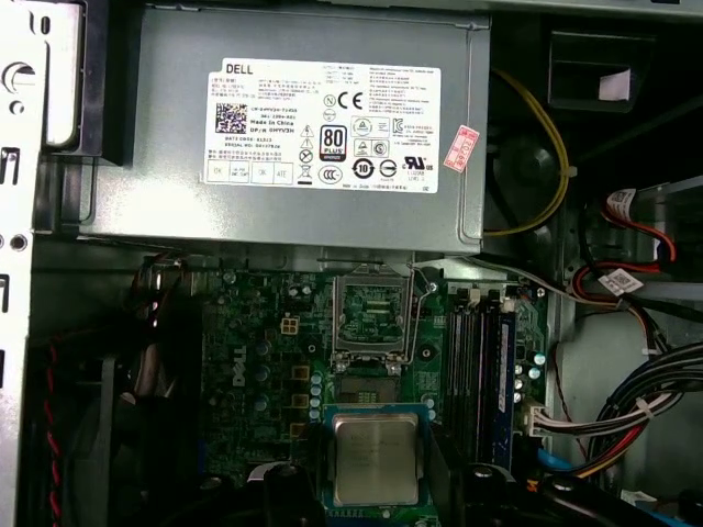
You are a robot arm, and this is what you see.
(1) How far away from the viewer does the green motherboard at x=258, y=331 sit? (in centimeters) Roughly is fine.
Solution: 28 centimetres
(2) How far away from the viewer does the cpu at x=376, y=459 sit? (in centimeters) Roughly is fine.
Solution: 15 centimetres
(3) How far away from the viewer does the bare socket at x=372, y=313 sit? (in centimeters) Roughly is fine.
Solution: 29 centimetres
